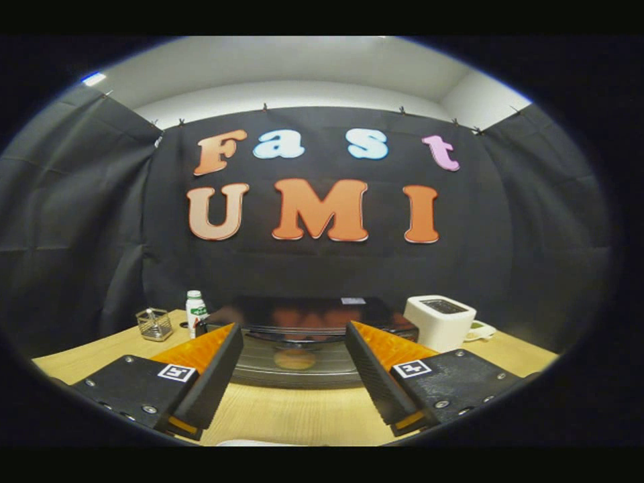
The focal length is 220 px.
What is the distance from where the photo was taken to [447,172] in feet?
2.794

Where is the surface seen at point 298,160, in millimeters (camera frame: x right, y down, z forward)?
(-89, -383, 845)

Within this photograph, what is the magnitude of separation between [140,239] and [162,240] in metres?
0.147

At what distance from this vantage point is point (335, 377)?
303 millimetres

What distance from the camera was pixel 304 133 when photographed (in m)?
0.858

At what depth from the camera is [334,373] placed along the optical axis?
0.302 metres

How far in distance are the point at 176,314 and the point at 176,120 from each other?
130.9cm

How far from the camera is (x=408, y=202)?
0.833 m

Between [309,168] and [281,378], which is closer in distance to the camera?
[281,378]

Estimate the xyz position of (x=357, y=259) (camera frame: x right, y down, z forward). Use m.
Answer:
(0.136, 0.078, 0.813)

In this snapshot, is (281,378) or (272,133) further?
(272,133)

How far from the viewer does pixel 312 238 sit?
0.817 m

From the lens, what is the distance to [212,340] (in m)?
0.111

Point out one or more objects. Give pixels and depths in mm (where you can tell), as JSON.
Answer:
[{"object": "wooden table", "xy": [287, 416]}, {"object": "white pop-up toaster", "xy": [440, 321], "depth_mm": 412}, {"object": "white bottle", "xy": [196, 310], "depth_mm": 431}, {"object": "toaster oven", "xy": [314, 314]}, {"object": "small wire basket", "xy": [155, 323]}]

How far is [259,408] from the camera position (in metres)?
0.246

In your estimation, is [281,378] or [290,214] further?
[290,214]

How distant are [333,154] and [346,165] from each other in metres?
0.078

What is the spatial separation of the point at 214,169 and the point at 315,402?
1.009 metres
